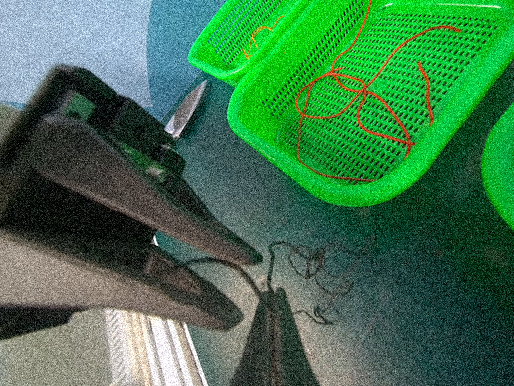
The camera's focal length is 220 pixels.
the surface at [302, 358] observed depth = 6 cm
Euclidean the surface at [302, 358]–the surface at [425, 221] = 24 cm
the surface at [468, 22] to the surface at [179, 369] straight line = 60 cm
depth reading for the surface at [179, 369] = 31 cm
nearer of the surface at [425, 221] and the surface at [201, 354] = The surface at [425, 221]
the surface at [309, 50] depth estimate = 35 cm
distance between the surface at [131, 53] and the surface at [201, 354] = 67 cm
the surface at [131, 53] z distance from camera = 58 cm
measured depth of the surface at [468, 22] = 27 cm
